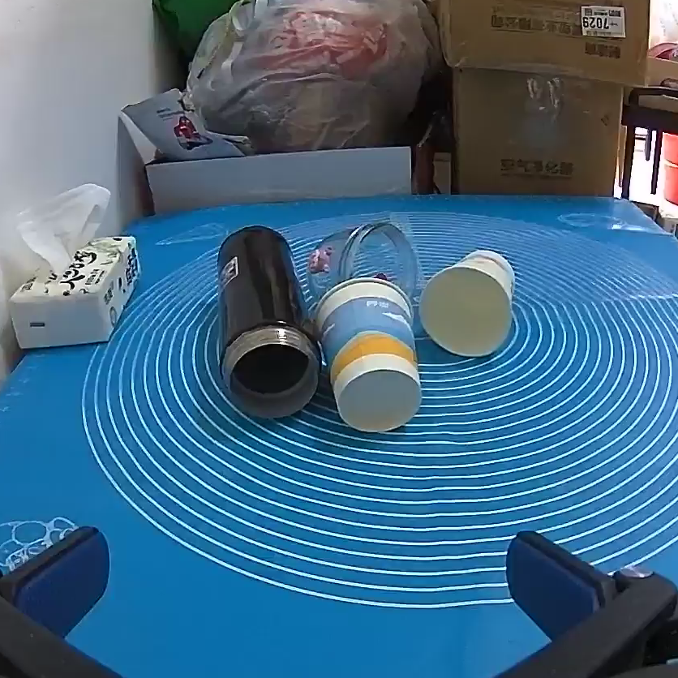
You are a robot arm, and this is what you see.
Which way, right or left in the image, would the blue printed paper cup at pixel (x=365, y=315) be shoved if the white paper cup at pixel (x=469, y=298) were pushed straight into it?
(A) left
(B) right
(A)
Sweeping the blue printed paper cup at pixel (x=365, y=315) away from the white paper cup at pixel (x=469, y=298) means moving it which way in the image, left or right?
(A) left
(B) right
(A)
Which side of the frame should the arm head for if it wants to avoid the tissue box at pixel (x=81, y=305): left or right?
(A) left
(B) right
(B)
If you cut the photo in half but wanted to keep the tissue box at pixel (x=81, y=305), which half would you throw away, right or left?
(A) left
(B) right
(B)
